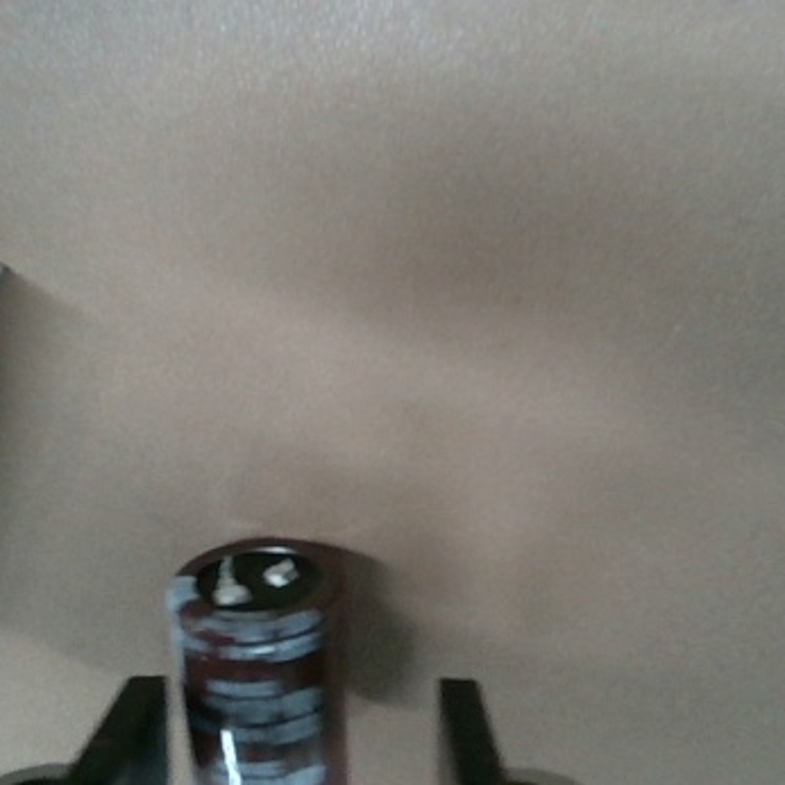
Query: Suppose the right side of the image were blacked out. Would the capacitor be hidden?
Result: no
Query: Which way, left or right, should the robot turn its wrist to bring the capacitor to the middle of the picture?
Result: left
